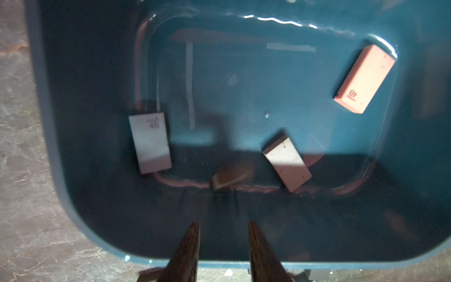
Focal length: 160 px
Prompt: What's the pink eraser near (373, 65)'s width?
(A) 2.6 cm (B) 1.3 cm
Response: A

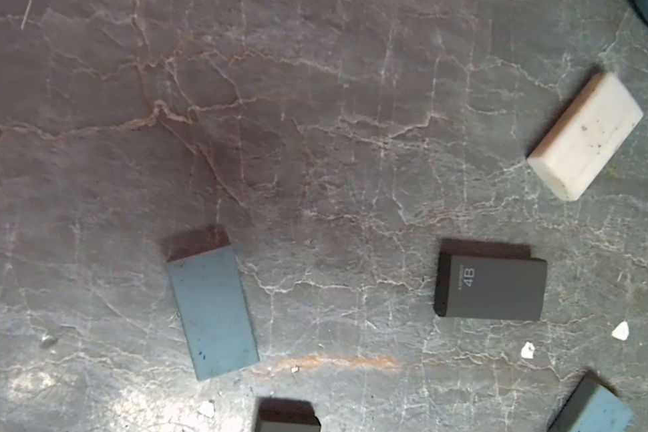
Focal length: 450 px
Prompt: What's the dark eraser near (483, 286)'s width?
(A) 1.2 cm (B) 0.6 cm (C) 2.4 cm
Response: C

